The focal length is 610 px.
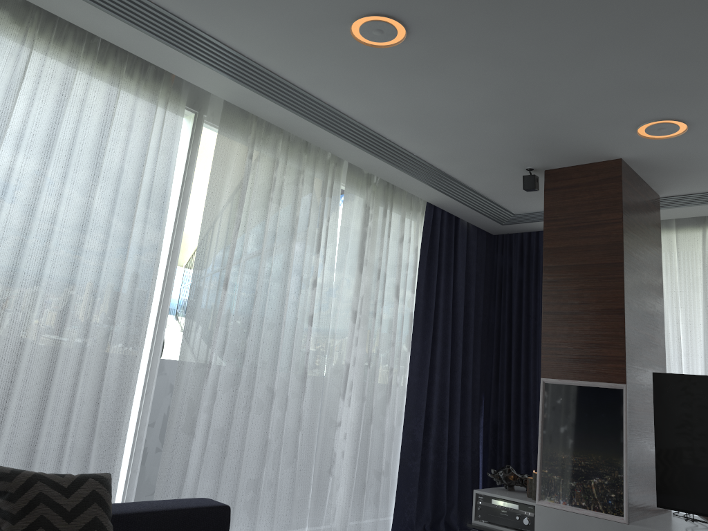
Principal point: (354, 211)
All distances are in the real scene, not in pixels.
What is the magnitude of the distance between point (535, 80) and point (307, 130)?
4.82 feet

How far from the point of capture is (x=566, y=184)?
3.95m

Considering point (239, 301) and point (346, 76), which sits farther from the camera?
point (239, 301)

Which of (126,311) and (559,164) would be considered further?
(559,164)

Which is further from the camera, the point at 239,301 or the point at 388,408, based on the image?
the point at 388,408

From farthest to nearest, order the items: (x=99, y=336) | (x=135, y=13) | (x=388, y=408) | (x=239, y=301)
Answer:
(x=388, y=408)
(x=239, y=301)
(x=99, y=336)
(x=135, y=13)

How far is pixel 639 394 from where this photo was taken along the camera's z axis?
3.53 m

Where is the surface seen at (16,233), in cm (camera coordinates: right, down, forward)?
(-149, 10, 270)

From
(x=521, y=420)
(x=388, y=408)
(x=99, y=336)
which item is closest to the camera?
(x=99, y=336)

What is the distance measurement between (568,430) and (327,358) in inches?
60.0

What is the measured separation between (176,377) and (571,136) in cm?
256

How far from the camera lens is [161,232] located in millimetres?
3243

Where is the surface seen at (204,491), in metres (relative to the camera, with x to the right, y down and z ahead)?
(-0.80, 1.49, 3.25)

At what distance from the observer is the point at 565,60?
2.77m

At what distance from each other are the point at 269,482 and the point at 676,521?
7.55 ft

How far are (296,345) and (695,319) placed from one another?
9.95 feet

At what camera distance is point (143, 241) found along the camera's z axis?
10.3ft

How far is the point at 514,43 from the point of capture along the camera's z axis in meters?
2.68

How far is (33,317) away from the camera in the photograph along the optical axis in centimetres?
272

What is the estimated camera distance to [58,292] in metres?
2.82

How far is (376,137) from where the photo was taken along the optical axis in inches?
151

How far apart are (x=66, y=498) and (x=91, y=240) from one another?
4.24 ft

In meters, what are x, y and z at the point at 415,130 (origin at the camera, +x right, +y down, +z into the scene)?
(0.37, -0.49, 3.67)
